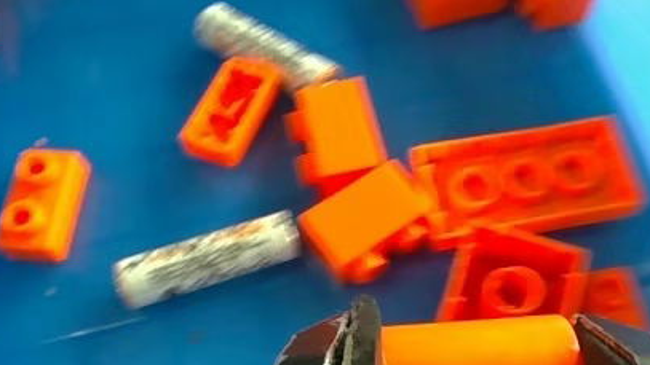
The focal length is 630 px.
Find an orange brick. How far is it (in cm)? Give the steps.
Pixel: (37, 219)
Edges: (27, 258), (55, 150)
Size in pixels = √((55 - 27)² + (258 - 150)²) = 112 px
Actual size ≈ 3.2 cm
Depth = focal length · actual size / size in pixels = 630 · 3.2 / 112 = 18.0 cm
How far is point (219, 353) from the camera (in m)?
0.17
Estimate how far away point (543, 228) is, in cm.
17.6
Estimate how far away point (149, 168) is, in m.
0.19
